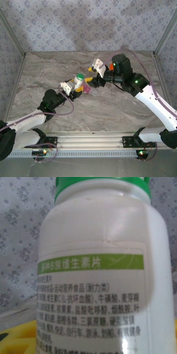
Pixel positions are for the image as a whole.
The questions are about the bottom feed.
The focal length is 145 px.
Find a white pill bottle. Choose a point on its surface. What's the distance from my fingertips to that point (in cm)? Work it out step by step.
Where the fingertips would meet: pixel (108, 320), depth ≈ 9.3 cm
White pill bottle: pixel (97, 250), depth ≈ 4.4 cm
Forward = object depth - fingertip depth = 4.4 - 9.3 = -4.9 cm
Right of the fingertips ≈ -0.4 cm
Down from the fingertips ≈ -3.9 cm
Total distance = √(forward² + right² + down²) = √((-4.9)² + (-0.4)² + (-3.9)²) = 6.3 cm
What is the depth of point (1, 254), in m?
0.47
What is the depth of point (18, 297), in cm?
53.0
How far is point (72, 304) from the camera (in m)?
0.04
